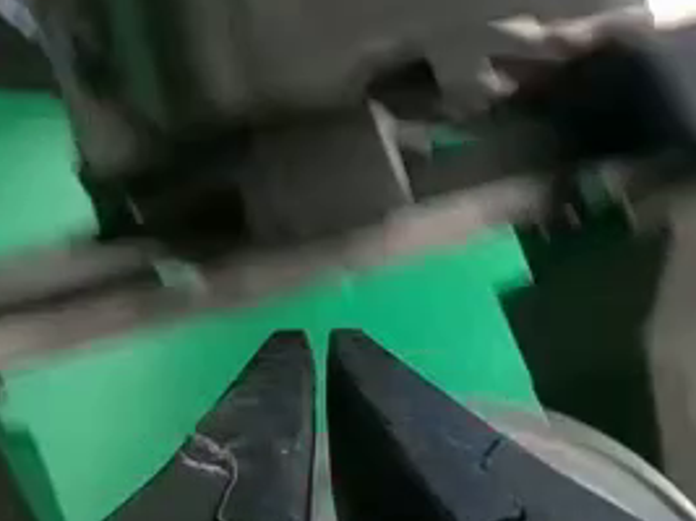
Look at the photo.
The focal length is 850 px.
The spot at (267, 149) appears at a camera distance of 11 centimetres.
From the spot at (426, 334) to the spot at (308, 376) it is 33 centimetres.
The spot at (308, 376) is at a depth of 9 centimetres.
Seen from the camera, the spot at (426, 334) lies further off than the spot at (681, 334) by about 28 centimetres.
From the viewpoint of this photo, the spot at (308, 444) is 8 centimetres away.
